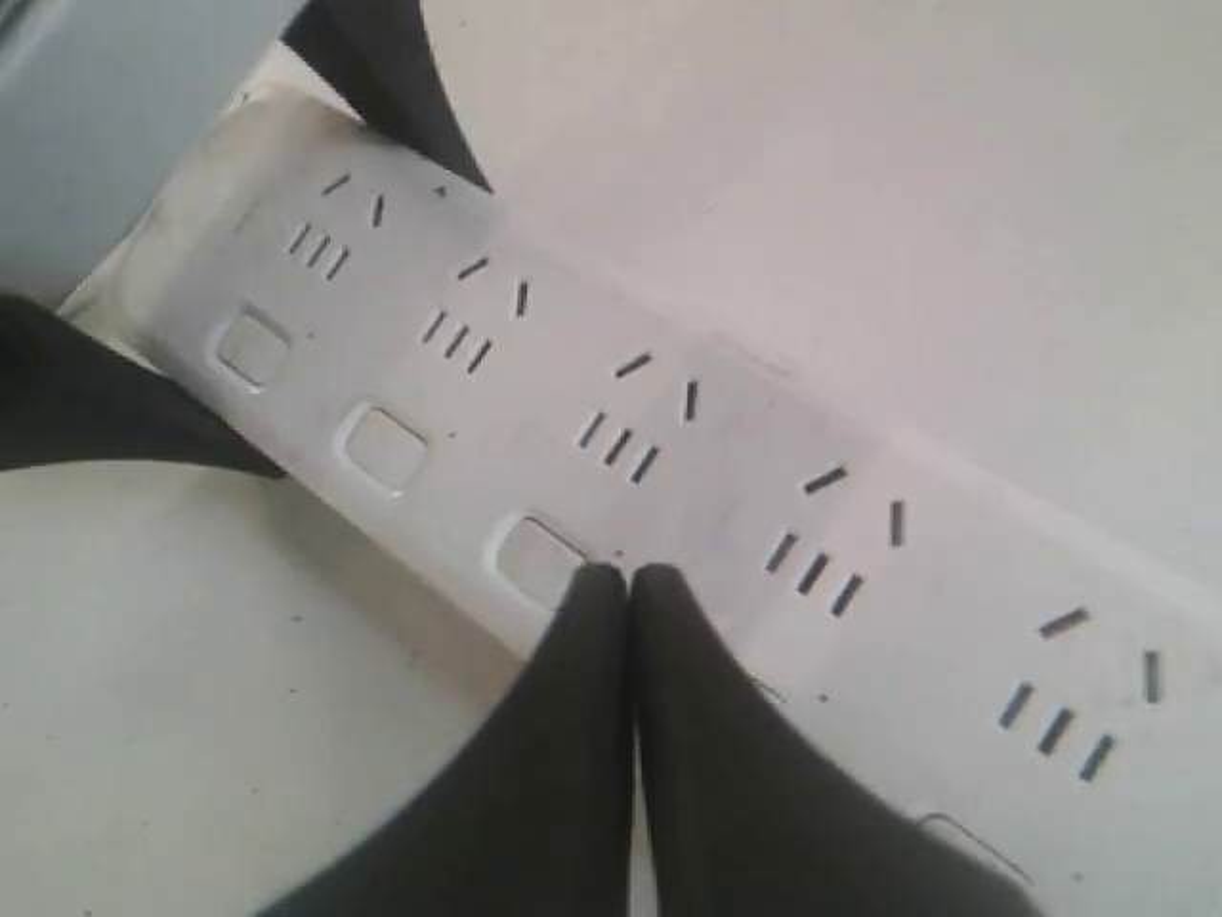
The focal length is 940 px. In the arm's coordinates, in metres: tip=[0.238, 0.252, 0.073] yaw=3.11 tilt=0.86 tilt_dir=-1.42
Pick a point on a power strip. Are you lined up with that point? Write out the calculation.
Power strip: at (1012, 679)
Going straight down, the gripper lands at: (665, 748)
Offset right in the picture ≈ 0.054 m
Offset up in the picture ≈ 0.004 m
Picture right, in the arm's axes = (cos(yaw), sin(yaw)) = (cos(3.11), sin(3.11)) = (-1.000, 0.032)
Picture up, in the arm's axes = (-sin(yaw), cos(yaw)) = (-0.032, -1.000)
Move = offset right × picture right + offset up × picture up = 0.054 × (-1.000, 0.032) + 0.004 × (-0.032, -1.000) = (-0.054, -0.002) m
Goal = tip + move = (0.238, 0.252) + (-0.054, -0.002) = (0.184, 0.250) m
Distance to move = √((-0.054)² + (-0.002)²) = 0.054 m
Lined up (within 0.02 m)? 0.054 ≥ 0.02, so no
